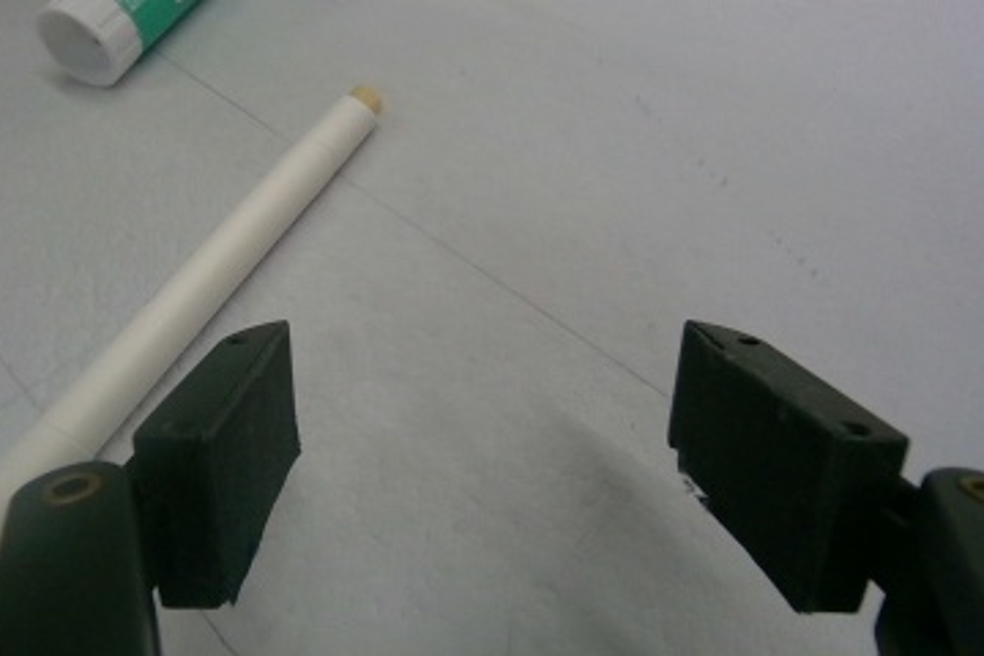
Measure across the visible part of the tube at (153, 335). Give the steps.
True size ≈ 1.2 cm
Edges: (135, 318), (177, 357)
Size in the image = √((177 − 135)² + (357 − 318)²) = 57 px
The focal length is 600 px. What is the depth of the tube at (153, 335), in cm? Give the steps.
Distance = focal length × true size ÷ size in the image = 600 × 1.2 ÷ 57 = 12.6 cm
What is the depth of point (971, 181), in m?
0.171
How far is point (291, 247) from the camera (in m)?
0.153
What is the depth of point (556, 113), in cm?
18.4
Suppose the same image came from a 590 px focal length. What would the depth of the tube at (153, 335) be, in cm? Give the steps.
Distance = focal length × true size ÷ size in the image = 590 × 1.2 ÷ 57 = 12.4 cm
